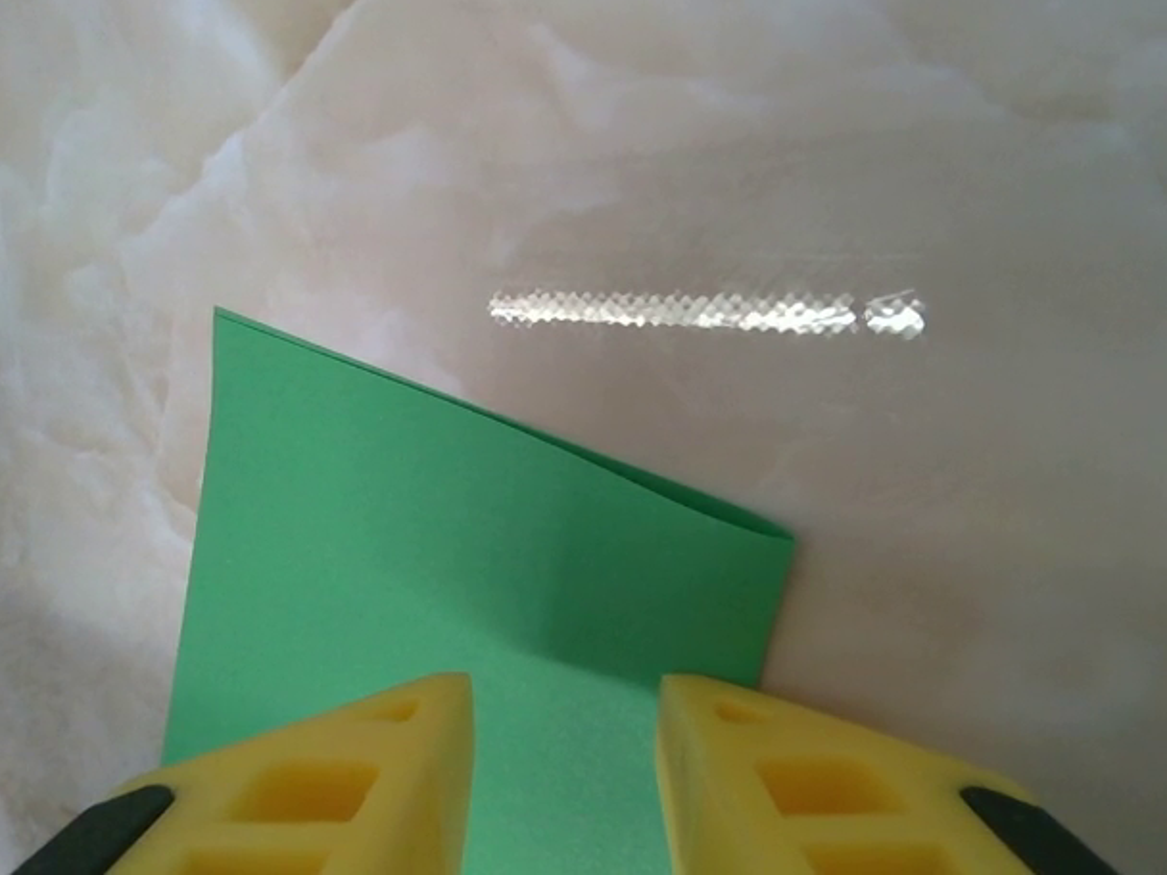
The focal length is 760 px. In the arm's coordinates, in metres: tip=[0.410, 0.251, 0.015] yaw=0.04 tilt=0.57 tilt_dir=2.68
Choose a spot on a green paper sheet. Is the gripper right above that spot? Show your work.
Green paper sheet: at (396, 534)
Spot straight below the gripper: (588, 689)
Offset right in the image ≈ -0.030 m
Offset up in the image ≈ 0.016 m
Image right, in the arm's axes = (cos(yaw), sin(yaw)) = (cos(0.04), sin(0.04)) = (0.999, 0.040)
Image up, in the arm's axes = (-sin(yaw), cos(yaw)) = (-0.040, 0.999)
Move = offset right × image right + offset up × image up = -0.030 × (0.999, 0.040) + 0.016 × (-0.040, 0.999) = (-0.031, 0.015) m
Target = tip + move = (0.410, 0.251) + (-0.031, 0.015) = (0.379, 0.266) m
Length of the move = √((-0.031)² + 0.015²) = 0.034 m
Lined up (within 0.02 m)? 0.034 ≥ 0.02, so no
